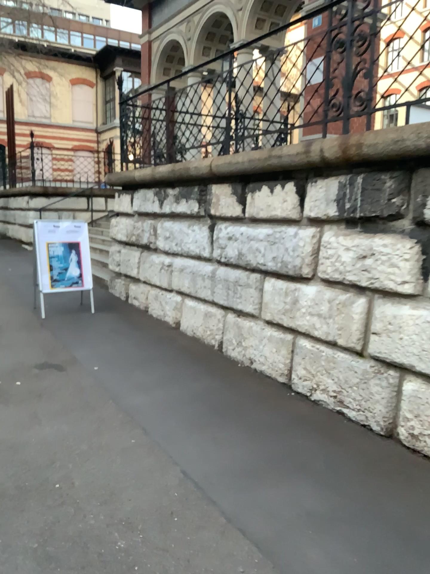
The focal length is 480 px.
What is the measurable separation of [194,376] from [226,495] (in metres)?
1.66

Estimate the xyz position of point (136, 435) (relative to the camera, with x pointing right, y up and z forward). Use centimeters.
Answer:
(-49, -98, 304)

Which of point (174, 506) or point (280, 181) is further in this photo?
point (280, 181)

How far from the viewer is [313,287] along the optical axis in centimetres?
367

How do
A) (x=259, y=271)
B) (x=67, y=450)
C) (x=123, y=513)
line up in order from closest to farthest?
(x=123, y=513), (x=67, y=450), (x=259, y=271)

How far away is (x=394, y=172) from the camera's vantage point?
3.13m

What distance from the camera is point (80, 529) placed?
7.14 feet

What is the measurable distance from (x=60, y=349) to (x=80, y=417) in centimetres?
133

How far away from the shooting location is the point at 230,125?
4.73 meters

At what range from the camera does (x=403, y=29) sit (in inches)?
120

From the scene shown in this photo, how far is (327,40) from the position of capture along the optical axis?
3586 millimetres

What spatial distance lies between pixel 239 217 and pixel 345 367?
1.79 m

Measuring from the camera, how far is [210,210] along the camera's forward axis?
16.0 feet

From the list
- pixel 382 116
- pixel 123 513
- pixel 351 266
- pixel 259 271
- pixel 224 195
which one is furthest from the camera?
pixel 224 195

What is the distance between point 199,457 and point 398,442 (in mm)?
1260

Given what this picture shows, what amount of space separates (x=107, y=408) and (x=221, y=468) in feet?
3.60

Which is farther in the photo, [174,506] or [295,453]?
[295,453]

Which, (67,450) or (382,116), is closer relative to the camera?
(67,450)

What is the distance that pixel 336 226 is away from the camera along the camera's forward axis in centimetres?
349

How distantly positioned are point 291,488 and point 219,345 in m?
2.32

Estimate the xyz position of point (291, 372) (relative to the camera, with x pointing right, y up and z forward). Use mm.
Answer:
(630, -747, 3902)

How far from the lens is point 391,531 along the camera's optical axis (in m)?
2.21

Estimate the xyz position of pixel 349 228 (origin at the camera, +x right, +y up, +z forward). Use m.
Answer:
(0.96, 0.37, 3.39)
